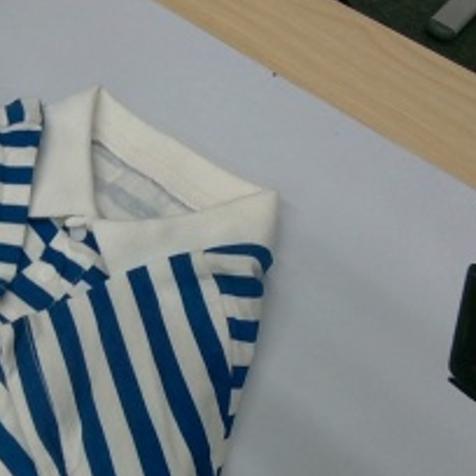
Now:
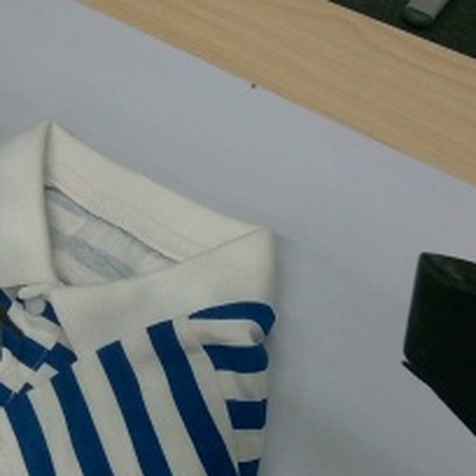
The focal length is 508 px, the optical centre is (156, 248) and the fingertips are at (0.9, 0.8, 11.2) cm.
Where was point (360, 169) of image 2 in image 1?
[358, 153]
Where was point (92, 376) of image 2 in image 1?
[121, 291]
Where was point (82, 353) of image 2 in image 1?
[115, 273]
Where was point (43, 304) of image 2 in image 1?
[84, 233]
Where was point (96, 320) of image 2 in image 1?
[128, 248]
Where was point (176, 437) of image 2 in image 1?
[185, 341]
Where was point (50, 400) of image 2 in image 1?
[85, 307]
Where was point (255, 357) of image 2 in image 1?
[254, 285]
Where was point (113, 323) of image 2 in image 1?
[141, 251]
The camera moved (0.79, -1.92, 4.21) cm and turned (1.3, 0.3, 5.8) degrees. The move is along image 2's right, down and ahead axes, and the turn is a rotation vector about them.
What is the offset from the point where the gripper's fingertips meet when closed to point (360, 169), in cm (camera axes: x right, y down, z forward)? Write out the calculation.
Same point in image 1: (358, 153)
Lens distortion: small
Without the rotation = (358, 153) rotated by (-1.3, -0.3, -5.8) degrees = (344, 145)
Disparity in y = 145 − 169 = -24 px
Pixels from centre = 145 − 248 = -103 px
Depth = (focal length × move down − pixels from centre × move ahead) / disparity = (508 × (-1.92) − (-103) × 4.21) / (-24) = (-975.36 − (-433.63)) / (-24) = -541.73 / (-24) = 22.6 cm
Right of the camera = (x − centre x) × depth / focal length = (360 − 156) × 22.6 / 508 = 9.1 cm
Down from the camera = (y − centre y) × depth / focal length = (169 − 248) × 22.6 / 508 = -3.5 cm
From the fingertips = (right, down, depth) − fingertips = (9.1, -3.5, 22.6) − (0.9, 0.8, 11.2) = (8.2, -4.3, 11.4) cm
Would the fingertips close on that exact spot? no
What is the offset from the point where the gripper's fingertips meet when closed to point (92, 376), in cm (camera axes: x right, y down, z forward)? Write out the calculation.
Same point in image 1: (121, 291)
Lens distortion: small
Without the rotation = (121, 291) rotated by (-1.3, -0.3, -5.8) degrees = (123, 306)
Disparity in y = 306 − 376 = -70 px
Pixels from centre = 306 − 248 = 58 px
Depth = (focal length × move down − pixels from centre × move ahead) / disparity = (508 × (-1.92) − 58 × 4.21) / (-70) = (-975.36 − 244.18) / (-70) = -1219.54 / (-70) = 17.4 cm
Right of the camera = (x − centre x) × depth / focal length = (92 − 156) × 17.4 / 508 = -2.2 cm
Down from the camera = (y − centre y) × depth / focal length = (376 − 248) × 17.4 / 508 = 4.4 cm
From the fingertips = (right, down, depth) − fingertips = (-2.2, 4.4, 17.4) − (0.9, 0.8, 11.2) = (-3.1, 3.6, 6.2) cm
Would the fingertips close on that exact spot? no
